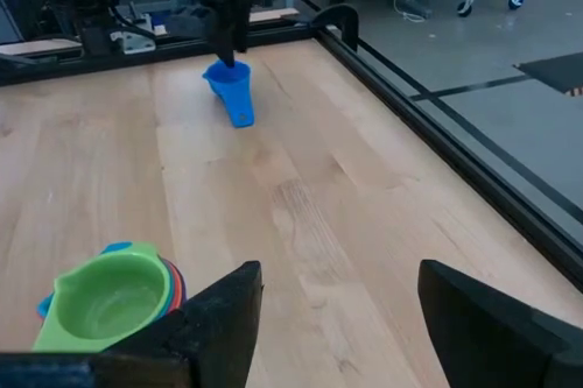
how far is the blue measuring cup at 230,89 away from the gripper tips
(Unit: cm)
Around 43.3 cm to the blue measuring cup at 230,89.
